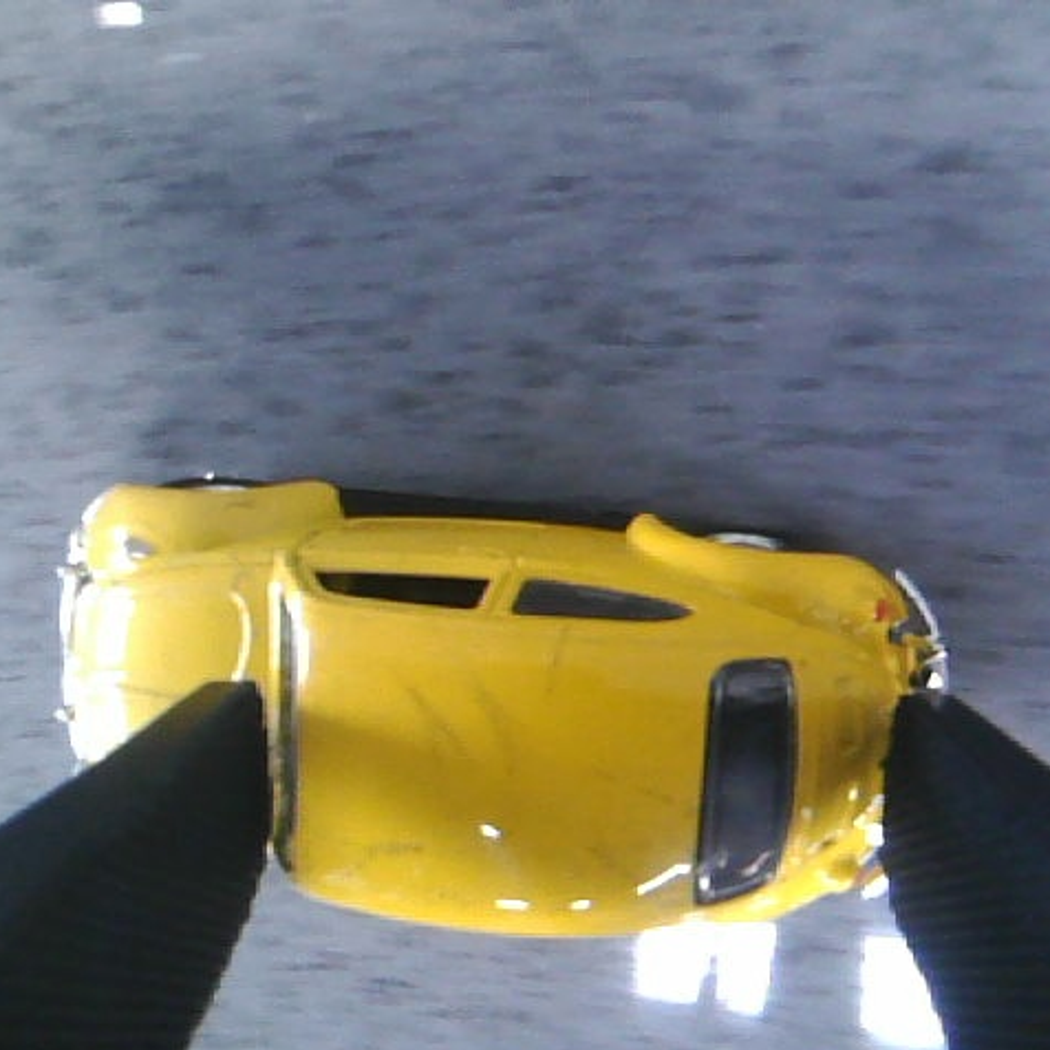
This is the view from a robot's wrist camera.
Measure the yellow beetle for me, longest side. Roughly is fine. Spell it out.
Nine centimetres
